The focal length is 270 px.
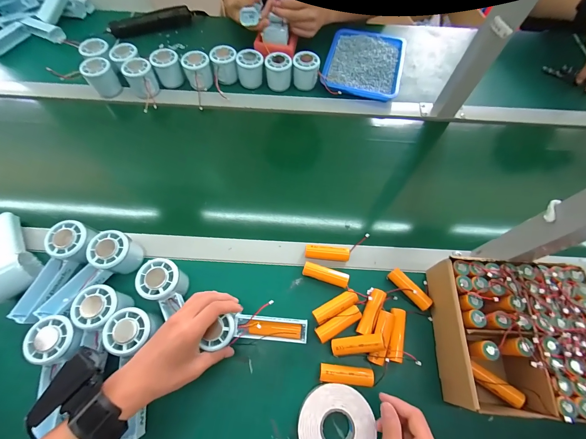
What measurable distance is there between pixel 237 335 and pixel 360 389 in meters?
0.18

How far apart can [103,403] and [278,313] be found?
0.22m

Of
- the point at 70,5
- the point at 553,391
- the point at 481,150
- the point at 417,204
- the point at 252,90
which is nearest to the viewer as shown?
the point at 553,391

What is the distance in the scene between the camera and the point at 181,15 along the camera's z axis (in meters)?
0.71

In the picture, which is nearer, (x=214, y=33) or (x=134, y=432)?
(x=134, y=432)

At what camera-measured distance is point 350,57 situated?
2.138 ft

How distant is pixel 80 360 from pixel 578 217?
0.54m

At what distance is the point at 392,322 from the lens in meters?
0.39

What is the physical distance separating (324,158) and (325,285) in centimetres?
84.7

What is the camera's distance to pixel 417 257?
0.45 metres

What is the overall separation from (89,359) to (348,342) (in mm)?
304

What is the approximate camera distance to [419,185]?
1.46 m

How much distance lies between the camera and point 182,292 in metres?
0.41

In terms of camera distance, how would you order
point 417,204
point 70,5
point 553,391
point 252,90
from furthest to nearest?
point 417,204, point 70,5, point 252,90, point 553,391

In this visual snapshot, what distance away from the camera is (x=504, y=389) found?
35.0cm

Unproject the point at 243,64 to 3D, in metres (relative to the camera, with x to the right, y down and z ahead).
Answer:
(-0.105, -0.330, 0.580)

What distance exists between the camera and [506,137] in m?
1.11

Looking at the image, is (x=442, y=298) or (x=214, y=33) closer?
(x=442, y=298)

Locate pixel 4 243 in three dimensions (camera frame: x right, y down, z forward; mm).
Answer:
(-454, 38, 429)

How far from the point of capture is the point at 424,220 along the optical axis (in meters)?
1.45

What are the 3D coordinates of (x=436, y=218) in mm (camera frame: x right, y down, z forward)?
(737, -3, 1403)

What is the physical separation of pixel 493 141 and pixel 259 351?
1.30 meters

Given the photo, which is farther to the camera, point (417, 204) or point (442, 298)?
point (417, 204)
